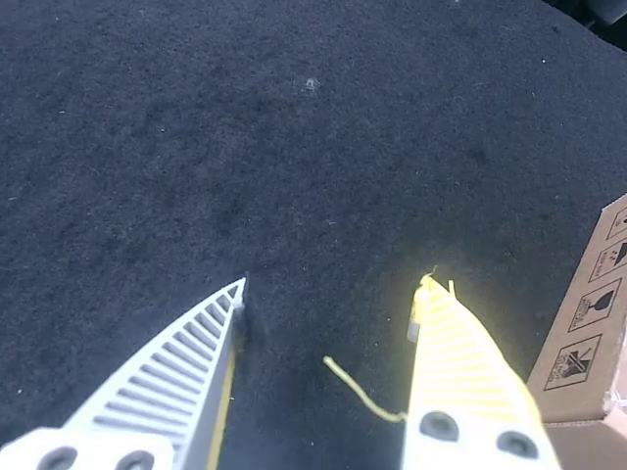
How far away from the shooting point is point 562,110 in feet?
0.910

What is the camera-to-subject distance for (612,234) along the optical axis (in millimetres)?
210

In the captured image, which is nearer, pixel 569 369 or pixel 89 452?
pixel 89 452

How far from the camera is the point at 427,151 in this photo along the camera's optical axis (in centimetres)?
23.8

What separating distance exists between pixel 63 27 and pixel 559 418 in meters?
0.277

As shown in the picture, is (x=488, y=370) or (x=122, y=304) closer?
(x=488, y=370)

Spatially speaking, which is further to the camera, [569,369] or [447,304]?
[569,369]

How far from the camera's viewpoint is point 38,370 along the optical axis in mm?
156

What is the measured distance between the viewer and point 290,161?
0.218 meters

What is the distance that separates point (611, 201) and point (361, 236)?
0.501 feet

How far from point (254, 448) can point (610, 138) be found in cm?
27.2

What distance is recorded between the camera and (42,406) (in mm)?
151

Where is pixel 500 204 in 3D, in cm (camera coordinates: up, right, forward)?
(1.2, 10.2, 23.1)

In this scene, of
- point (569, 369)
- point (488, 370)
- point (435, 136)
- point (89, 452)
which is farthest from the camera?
point (435, 136)

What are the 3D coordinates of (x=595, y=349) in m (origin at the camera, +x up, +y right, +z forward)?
(-0.042, 0.102, 0.155)

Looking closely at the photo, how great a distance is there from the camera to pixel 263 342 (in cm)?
17.5

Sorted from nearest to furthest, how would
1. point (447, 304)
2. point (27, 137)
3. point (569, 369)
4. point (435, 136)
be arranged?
1. point (447, 304)
2. point (569, 369)
3. point (27, 137)
4. point (435, 136)

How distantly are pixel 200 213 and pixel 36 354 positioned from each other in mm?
80

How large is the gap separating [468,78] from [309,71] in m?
0.101

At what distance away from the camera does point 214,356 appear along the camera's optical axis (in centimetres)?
9.3

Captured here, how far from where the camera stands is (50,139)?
198 mm

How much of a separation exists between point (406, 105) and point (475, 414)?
0.201 metres

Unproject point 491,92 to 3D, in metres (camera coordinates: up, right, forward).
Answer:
(0.082, 0.115, 0.271)
